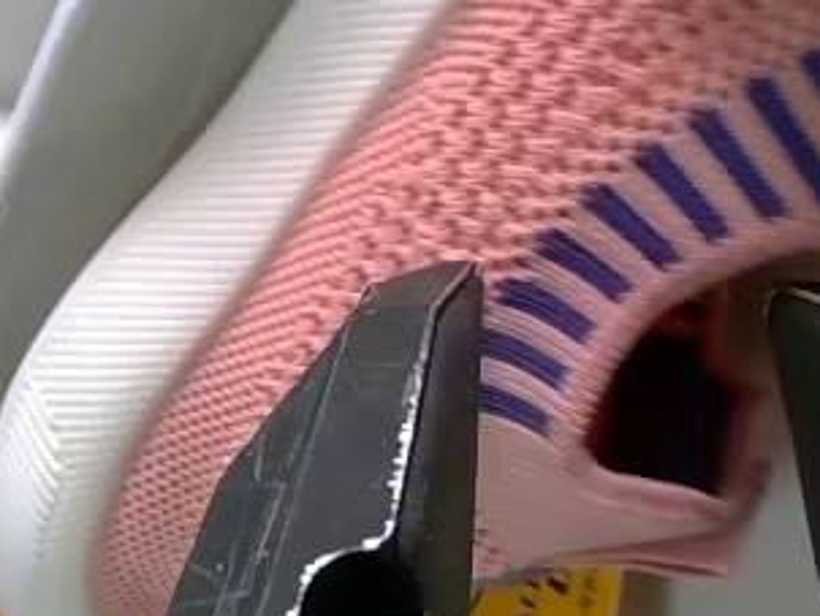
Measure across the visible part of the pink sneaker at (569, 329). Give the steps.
Physical span ≈ 7.1 cm
Edge pixels: (294, 11), (738, 524)
Apparent span = √((738 − 294)² + (524 − 11)²) = 678 px
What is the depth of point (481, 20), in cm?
10.1
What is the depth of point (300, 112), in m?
0.114
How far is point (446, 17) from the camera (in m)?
0.102
